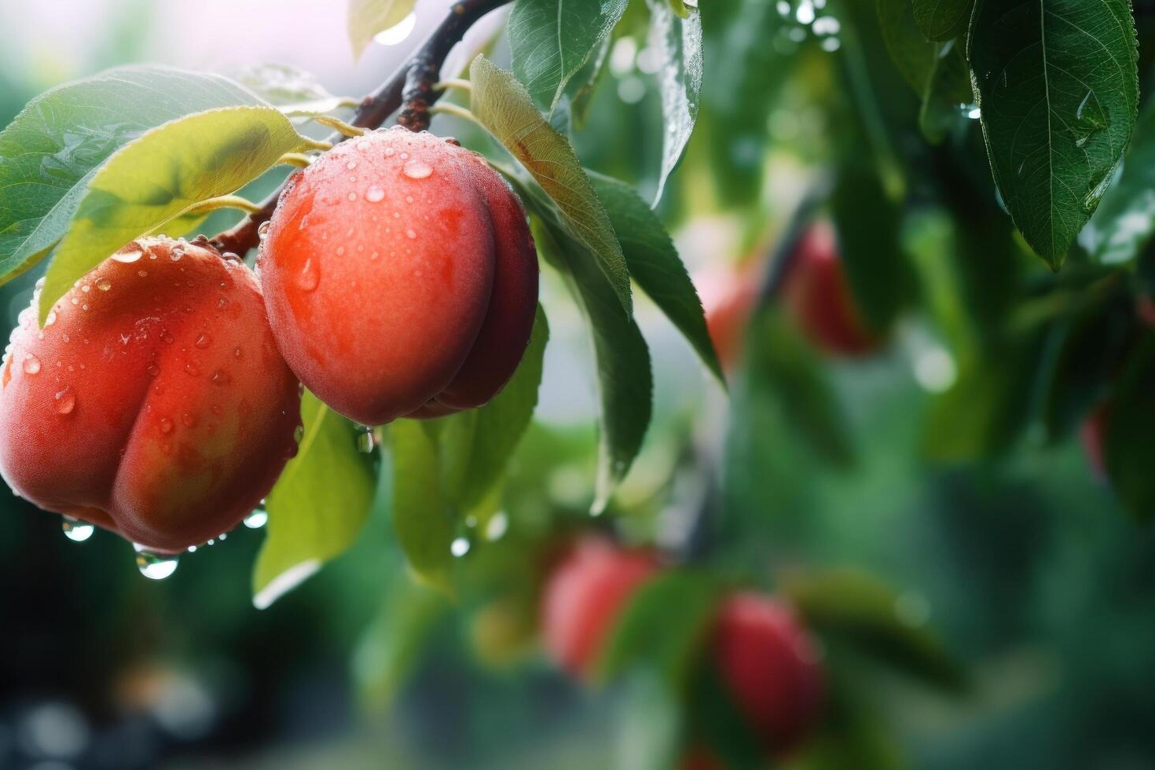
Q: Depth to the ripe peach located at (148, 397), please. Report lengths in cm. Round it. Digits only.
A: 31
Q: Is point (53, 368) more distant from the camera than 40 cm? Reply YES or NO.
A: NO
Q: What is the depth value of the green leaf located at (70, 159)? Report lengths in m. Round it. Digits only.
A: 0.30
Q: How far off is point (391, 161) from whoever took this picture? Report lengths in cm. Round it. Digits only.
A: 30
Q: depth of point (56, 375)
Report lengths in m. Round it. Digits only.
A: 0.30
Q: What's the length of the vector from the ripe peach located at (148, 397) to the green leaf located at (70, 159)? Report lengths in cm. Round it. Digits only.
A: 5
